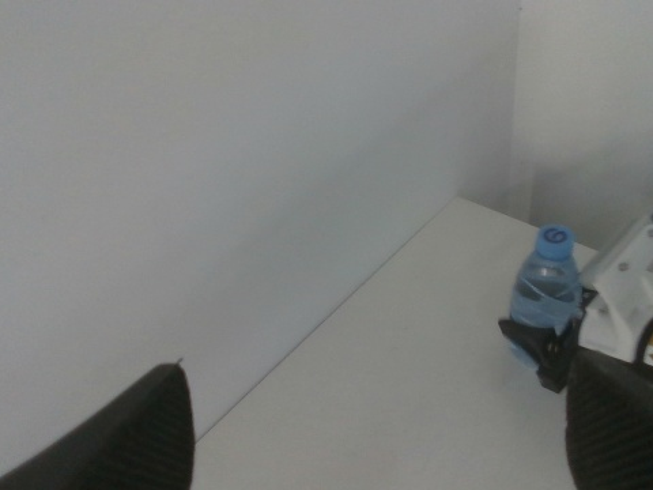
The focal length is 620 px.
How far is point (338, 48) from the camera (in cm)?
56.4
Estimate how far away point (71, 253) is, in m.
0.437
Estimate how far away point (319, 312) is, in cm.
70.8
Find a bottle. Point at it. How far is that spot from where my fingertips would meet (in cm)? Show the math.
Where the fingertips would meet: at (380, 405), depth ≈ 11.9 cm
Bottle: at (547, 290), depth ≈ 55.3 cm
Forward = object depth - fingertip depth = 55.3 - 11.9 = 43.4 cm
Right of the fingertips ≈ 16.5 cm
Down from the fingertips ≈ 1.0 cm
Distance = sqrt(forward^2 + right^2 + down^2) = sqrt(43.4^2 + 16.5^2 + 1.0^2) = 46.4 cm
